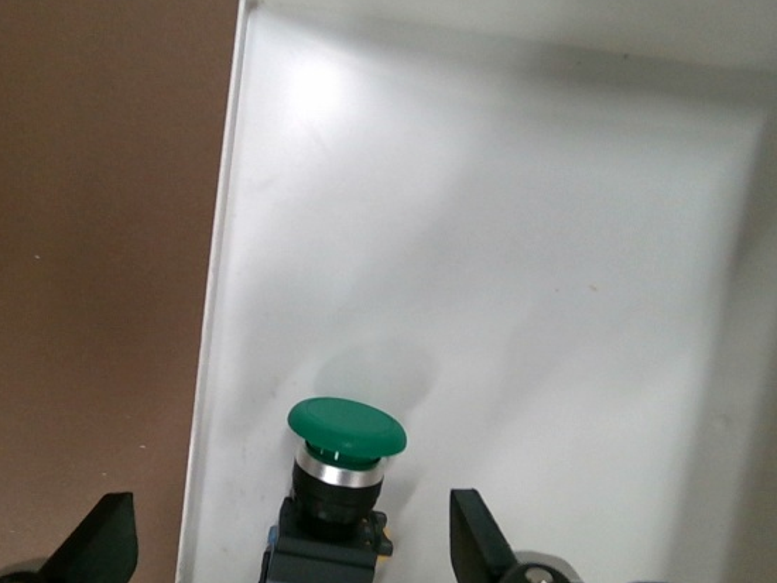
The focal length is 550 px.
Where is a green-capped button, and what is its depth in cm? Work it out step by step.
Pixel: (348, 434)
Endpoints: (289, 419), (404, 447)
Size in the image = sqrt((404 - 289)**2 + (447 - 419)**2) = 118 px
Real size ~ 3.7 cm
Depth = focal length * real size / size in the image = 550 * 3.7 / 118 = 17.2 cm
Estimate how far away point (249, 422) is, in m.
0.195
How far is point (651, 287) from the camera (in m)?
0.193
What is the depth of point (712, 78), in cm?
18.6
